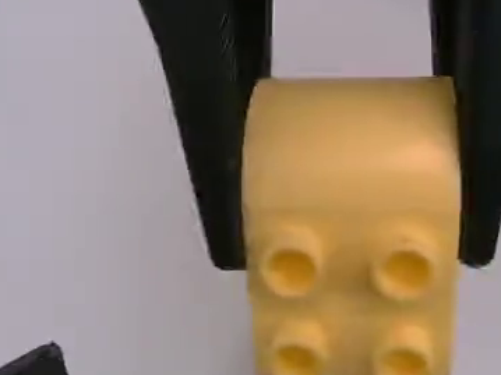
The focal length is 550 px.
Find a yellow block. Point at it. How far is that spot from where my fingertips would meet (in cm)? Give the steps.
Where the fingertips would meet: at (334, 373), depth: about 9.5 cm
Yellow block: at (350, 162), depth: about 7.6 cm
Ahead = object depth - fingertip depth = 7.6 - 9.5 = -1.9 cm
Right of the fingertips: about 0.2 cm
Down from the fingertips: about -3.6 cm
Straight-line distance = sqrt(ahead^2 + right^2 + down^2) = sqrt((-1.9)^2 + 0.2^2 + (-3.6)^2) = 4.1 cm
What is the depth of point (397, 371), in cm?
8.2
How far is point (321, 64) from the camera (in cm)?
38.3
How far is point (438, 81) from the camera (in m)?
0.082
